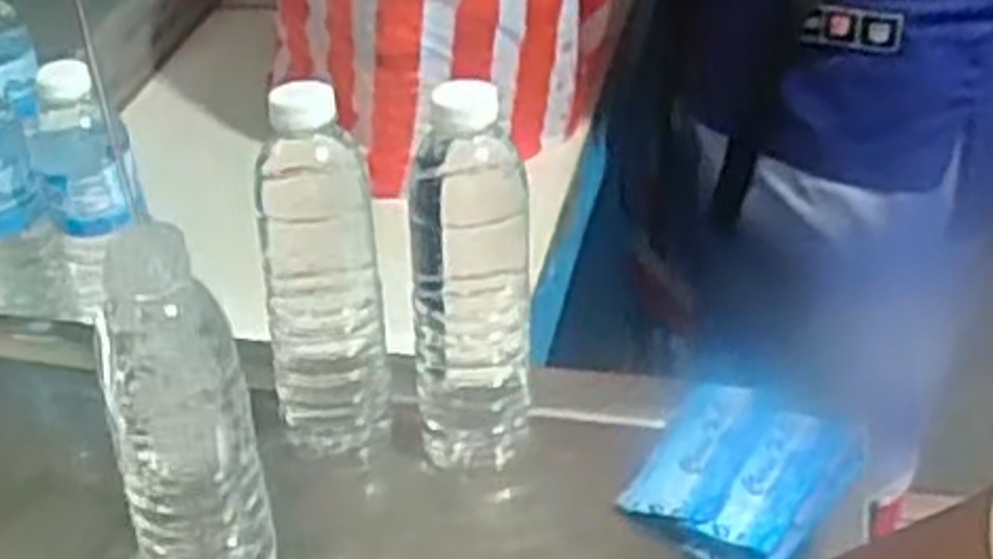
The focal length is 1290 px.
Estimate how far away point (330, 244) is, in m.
0.640
